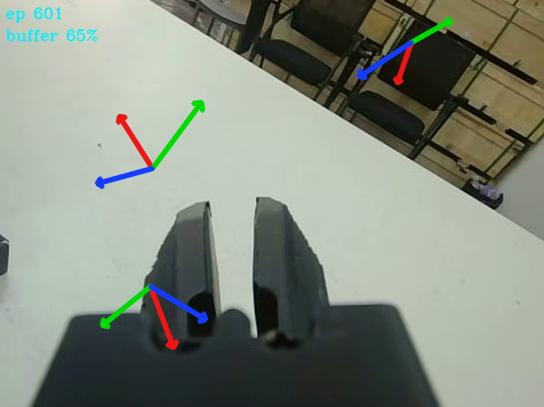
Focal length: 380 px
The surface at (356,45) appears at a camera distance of 101.4 inches.
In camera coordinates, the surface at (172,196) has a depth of 11.0 inches.
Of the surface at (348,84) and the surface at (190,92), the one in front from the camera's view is the surface at (190,92).
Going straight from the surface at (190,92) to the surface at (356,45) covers 94.6 inches.
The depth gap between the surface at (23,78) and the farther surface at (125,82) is 3.1 inches.
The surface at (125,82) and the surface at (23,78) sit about 3.9 inches from each other.
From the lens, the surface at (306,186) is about 15.3 inches away.
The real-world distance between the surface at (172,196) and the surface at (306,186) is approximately 6.1 inches.
